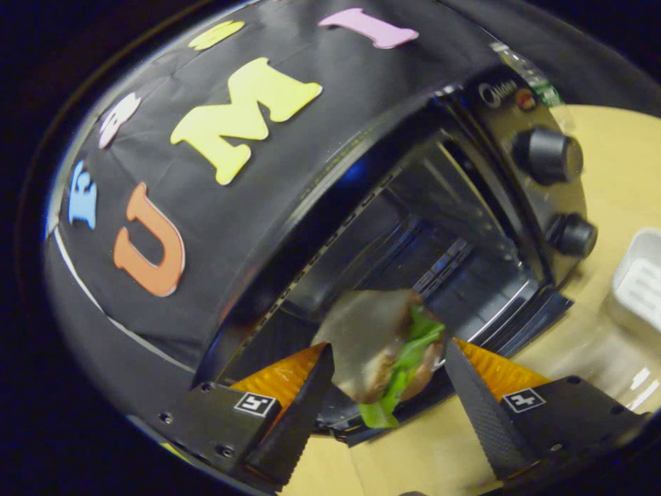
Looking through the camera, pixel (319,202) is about 8.7 centimeters away.
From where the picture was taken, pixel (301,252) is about 9.3 centimeters away.
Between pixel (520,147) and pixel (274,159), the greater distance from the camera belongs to pixel (274,159).
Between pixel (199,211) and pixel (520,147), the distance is 68.8 centimeters.
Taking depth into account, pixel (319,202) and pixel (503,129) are 9.1 centimeters apart.
